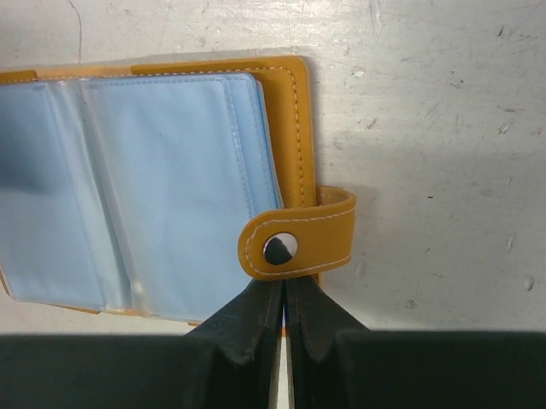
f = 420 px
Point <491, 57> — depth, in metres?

0.109 metres.

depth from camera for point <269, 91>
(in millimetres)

130 millimetres.

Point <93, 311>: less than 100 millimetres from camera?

No.

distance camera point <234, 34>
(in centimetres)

12.9 centimetres.

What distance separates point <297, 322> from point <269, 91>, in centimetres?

7.4 centimetres.

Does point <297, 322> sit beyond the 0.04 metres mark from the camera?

Yes.

